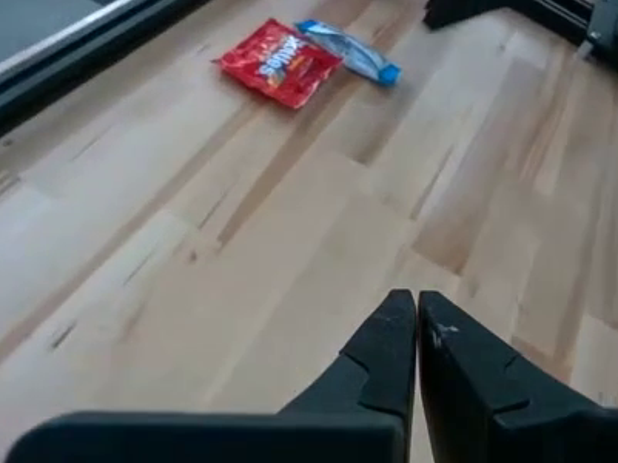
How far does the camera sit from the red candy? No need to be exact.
approx. 37 cm
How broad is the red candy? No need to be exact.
approx. 7 cm
